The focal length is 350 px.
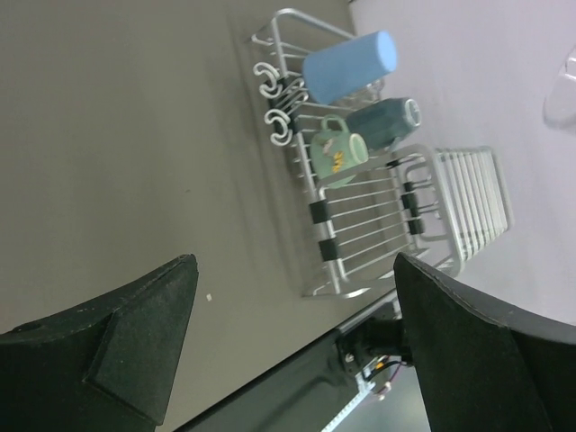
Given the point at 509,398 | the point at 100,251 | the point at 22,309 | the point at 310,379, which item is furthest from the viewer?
the point at 310,379

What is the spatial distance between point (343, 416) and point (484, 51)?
75.5cm

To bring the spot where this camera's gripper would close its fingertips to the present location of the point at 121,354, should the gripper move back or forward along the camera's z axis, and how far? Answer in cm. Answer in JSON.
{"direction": "back", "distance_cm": 6.3}

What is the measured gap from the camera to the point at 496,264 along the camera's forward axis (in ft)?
2.53

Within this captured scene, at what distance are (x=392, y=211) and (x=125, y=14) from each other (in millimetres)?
620

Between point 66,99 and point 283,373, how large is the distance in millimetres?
416

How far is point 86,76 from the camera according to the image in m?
0.36

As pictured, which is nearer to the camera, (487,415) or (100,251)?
(487,415)

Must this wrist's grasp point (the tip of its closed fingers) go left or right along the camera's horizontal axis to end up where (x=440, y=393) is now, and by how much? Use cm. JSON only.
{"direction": "right", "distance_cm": 4.2}

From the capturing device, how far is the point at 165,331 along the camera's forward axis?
113mm

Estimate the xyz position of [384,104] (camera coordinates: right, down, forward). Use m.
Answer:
(0.157, -0.190, 0.596)

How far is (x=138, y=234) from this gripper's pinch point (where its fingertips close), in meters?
0.28

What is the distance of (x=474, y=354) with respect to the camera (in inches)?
3.20

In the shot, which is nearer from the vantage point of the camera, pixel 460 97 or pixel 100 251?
pixel 100 251

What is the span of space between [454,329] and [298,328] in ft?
1.49

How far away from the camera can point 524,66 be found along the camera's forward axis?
0.69m

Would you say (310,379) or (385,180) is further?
(385,180)

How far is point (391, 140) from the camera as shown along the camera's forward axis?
1.979 feet

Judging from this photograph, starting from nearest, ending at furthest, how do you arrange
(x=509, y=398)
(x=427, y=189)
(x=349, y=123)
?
(x=509, y=398) < (x=349, y=123) < (x=427, y=189)

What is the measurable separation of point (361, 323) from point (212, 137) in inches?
15.92

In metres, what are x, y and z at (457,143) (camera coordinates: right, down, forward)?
(0.372, -0.165, 0.787)

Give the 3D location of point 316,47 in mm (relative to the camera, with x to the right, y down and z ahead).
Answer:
(48, -340, 702)

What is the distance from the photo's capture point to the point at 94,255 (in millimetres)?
340

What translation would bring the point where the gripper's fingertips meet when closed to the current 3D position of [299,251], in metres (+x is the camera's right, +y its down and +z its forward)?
(0.010, 0.036, 0.406)

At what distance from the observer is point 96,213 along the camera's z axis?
348mm

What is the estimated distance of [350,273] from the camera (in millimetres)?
631

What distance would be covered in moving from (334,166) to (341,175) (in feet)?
0.23
